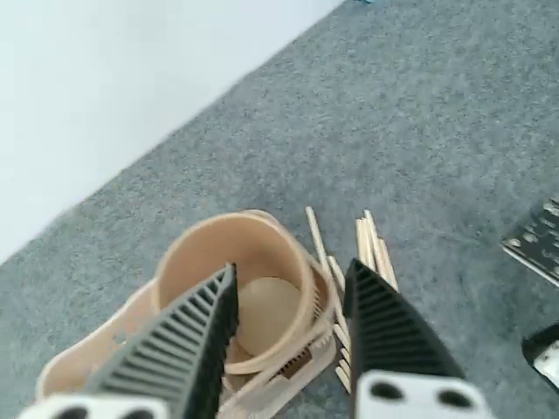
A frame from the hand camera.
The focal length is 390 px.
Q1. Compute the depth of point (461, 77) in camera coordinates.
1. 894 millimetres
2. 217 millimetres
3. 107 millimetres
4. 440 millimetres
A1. 4. 440 millimetres

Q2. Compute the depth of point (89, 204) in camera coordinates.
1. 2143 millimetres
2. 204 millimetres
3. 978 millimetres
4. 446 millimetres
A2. 4. 446 millimetres

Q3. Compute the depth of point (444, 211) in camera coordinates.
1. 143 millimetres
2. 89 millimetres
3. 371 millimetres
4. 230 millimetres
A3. 3. 371 millimetres

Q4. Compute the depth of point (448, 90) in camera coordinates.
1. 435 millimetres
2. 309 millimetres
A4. 1. 435 millimetres

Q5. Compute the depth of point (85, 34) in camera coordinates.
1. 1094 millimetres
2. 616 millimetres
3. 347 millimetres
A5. 3. 347 millimetres

